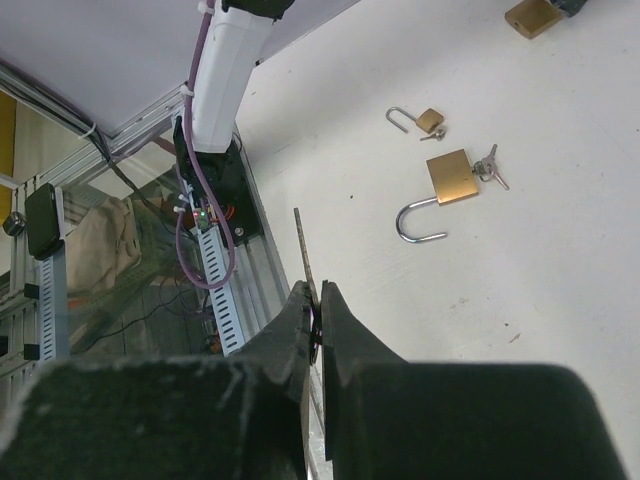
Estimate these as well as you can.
[request] Could you estimate how far the spot at pixel column 81, row 155 is from the camera? Tell me briefly.
[reply] Roughly 33.5 in from the viewpoint.
[request] Could you estimate how far the spot at pixel column 75, row 227 is from the camera? Tell me briefly.
[reply] Roughly 40.7 in from the viewpoint.
[request] Could you estimate how far the spot at pixel column 435, row 147 is from the camera? Tell me briefly.
[reply] Roughly 21.3 in from the viewpoint.
[request] Could you estimate how far the spot at pixel column 35, row 196 is from the camera? Tell me briefly.
[reply] Roughly 32.5 in from the viewpoint.
[request] Could you estimate how far the spot at pixel column 161, row 259 is from the camera? Tell me briefly.
[reply] Roughly 39.9 in from the viewpoint.
[request] Could you estimate how far the spot at pixel column 97, row 312 is from the camera? Tell me briefly.
[reply] Roughly 35.8 in from the viewpoint.
[request] please estimate depth for the spot at pixel column 377, row 179
Answer in a sentence.
[reply] It's 21.9 in away.
